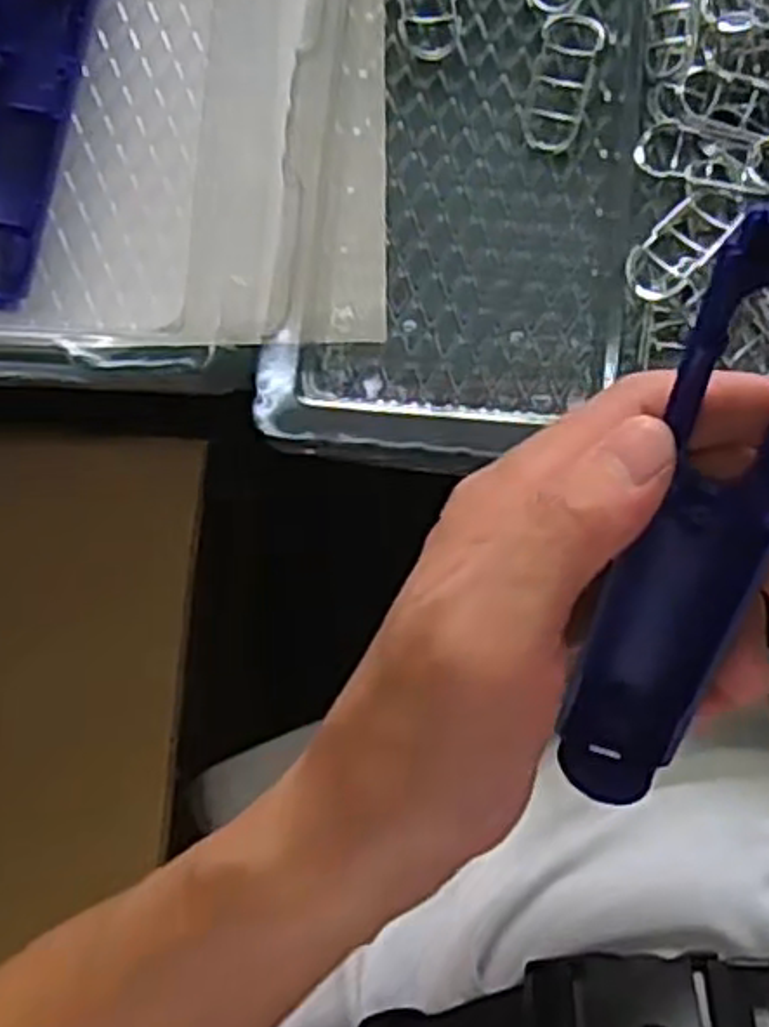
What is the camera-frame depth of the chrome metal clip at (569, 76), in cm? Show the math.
Edge pixels: (579, 13), (546, 155)
Physical size parallel to the image plane ≈ 5.3 cm
Size in the image = sqrt((579 - 546)^2 + (155 - 13)^2) = 146 px
Focal length ≈ 1050 px
Distance = focal length * physical size / size in the image = 1050 * 5.3 / 146 = 38.1 cm
